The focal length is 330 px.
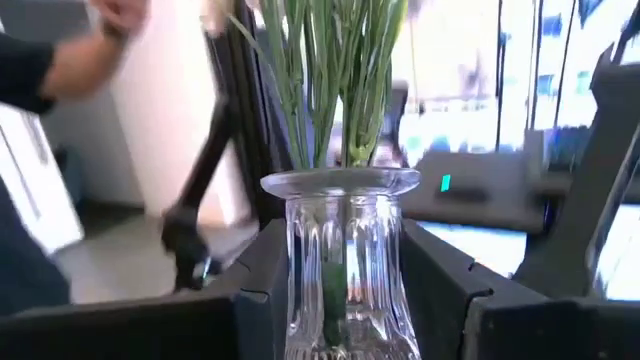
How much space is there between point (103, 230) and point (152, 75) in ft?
5.351

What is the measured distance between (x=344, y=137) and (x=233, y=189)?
308.6cm

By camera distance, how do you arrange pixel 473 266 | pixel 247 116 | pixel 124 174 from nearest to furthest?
pixel 473 266 → pixel 247 116 → pixel 124 174

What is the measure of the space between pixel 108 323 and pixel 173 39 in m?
3.163

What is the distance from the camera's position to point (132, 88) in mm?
2899

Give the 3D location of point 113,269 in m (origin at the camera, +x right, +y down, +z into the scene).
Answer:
(-1.661, 0.691, 2.506)

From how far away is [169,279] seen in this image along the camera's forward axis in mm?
2301

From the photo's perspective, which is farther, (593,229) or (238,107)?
(238,107)

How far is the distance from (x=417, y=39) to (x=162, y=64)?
2161mm

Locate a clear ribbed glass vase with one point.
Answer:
[340, 261]

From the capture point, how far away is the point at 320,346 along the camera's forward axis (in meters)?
0.084

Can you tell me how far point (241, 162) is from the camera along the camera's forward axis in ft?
1.503

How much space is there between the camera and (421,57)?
265.5 cm

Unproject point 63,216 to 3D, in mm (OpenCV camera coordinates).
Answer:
(-2317, 313, 2826)

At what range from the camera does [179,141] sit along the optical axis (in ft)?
9.658

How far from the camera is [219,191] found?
9.837ft

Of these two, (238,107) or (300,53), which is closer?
(300,53)

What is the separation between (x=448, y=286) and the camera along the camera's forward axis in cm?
7.0
